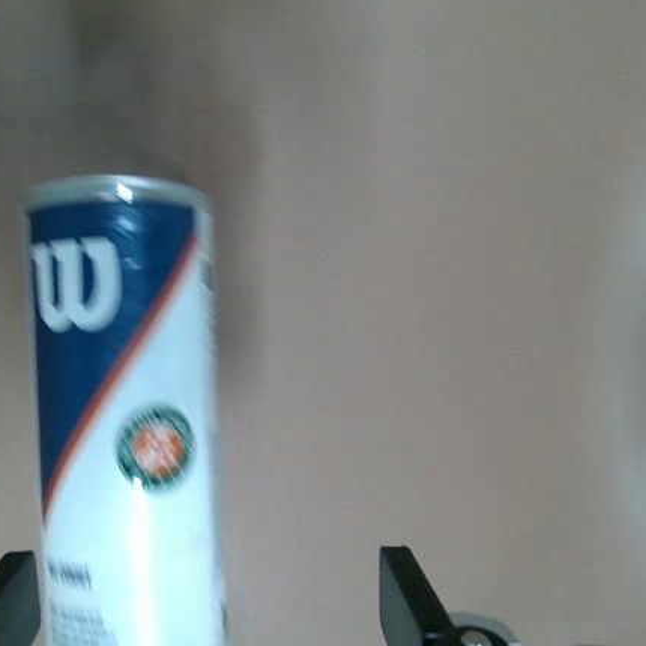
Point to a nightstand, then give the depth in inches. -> I don't see a nightstand.
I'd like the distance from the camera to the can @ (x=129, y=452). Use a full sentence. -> Measured from the camera, the can @ (x=129, y=452) is 7.3 inches away.
